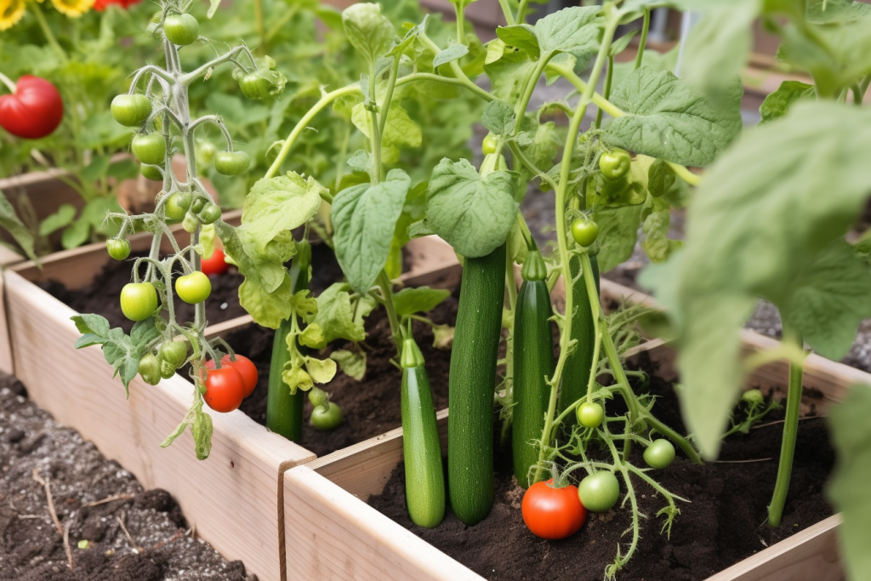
**From the camera, how far is point [822, 145]? Use a full sentence.**
Seen from the camera, point [822, 145] lies at a depth of 28.6 inches.

**Which of the dried twig on soil at [49, 499] or the thick green stem at [788, 434] is the shorter distance from the camera? Use a full sentence.**
Between the dried twig on soil at [49, 499] and the thick green stem at [788, 434], the one closer to the camera is the thick green stem.

**Is the camera more than 20 inches away from the small zucchini at [474, 388]? Answer yes or no.**
Yes

**Depth-wise, point [255, 293] or point [739, 292]: which comes first? Use a full sentence.**
When point [255, 293] and point [739, 292] are compared by distance to the camera, the closer is point [739, 292].

